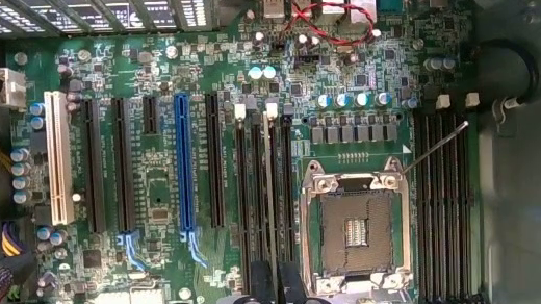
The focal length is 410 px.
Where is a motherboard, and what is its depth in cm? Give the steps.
Position in the image: (181, 158)
Edge pixels: (14, 195), (476, 141)
Size in pixels = √((476 - 14)² + (195 - 141)²) = 465 px
Actual size ≈ 31.9 cm
Distance from the camera = focal length · actual size / size in pixels = 410 · 31.9 / 465 = 28.1 cm
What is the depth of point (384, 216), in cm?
28.8
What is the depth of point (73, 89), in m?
0.27
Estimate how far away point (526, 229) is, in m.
0.25
